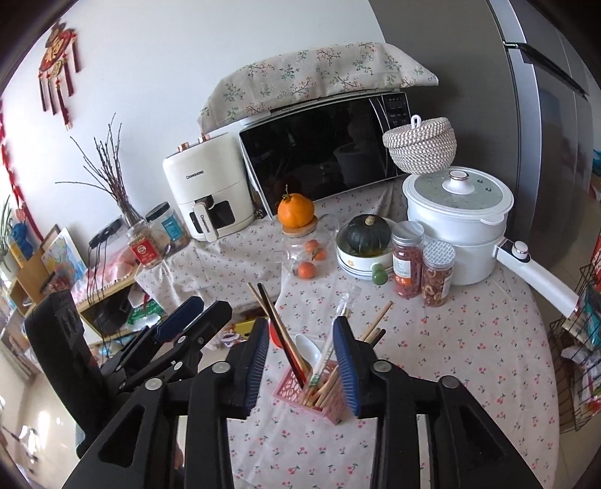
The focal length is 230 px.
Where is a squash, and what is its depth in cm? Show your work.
Pixel: (295, 209)
Endpoints: (279, 203), (313, 217)
Size in pixels = sqrt((313 - 279)^2 + (217 - 203)^2) = 37 px
Real size ≈ 7.8 cm
Distance = focal length * real size / size in pixels = 230 * 7.8 / 37 = 48.5 cm
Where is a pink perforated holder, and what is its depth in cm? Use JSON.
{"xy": [289, 389], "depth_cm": 28.5}
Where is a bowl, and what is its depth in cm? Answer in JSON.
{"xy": [360, 263], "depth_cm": 45.8}
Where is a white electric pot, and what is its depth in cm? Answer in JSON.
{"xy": [462, 207], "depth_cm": 31.1}
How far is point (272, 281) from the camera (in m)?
0.748
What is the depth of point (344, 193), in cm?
64.2
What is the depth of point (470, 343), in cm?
30.8
